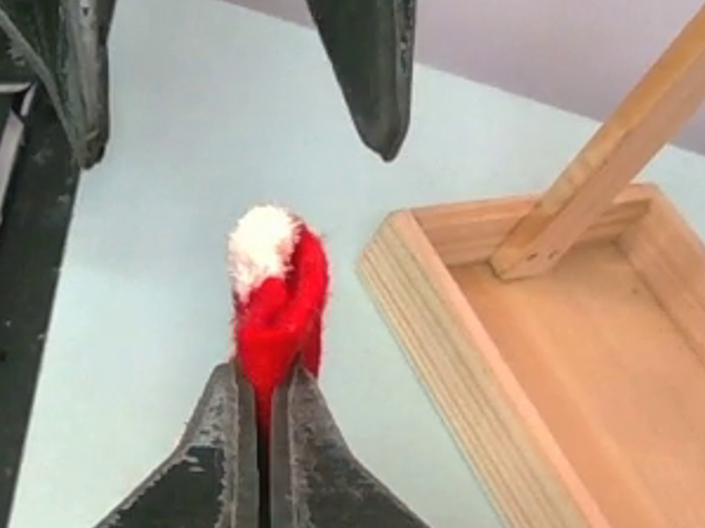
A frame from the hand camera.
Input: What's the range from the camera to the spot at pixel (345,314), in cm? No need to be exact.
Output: ~60 cm
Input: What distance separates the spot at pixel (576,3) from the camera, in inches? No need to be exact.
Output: ~34 in
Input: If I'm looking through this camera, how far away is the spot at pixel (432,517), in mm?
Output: ~532 mm
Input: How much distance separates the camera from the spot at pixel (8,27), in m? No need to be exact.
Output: ~0.23 m
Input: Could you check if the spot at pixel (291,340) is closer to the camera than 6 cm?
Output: No
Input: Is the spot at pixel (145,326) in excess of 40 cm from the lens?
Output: Yes
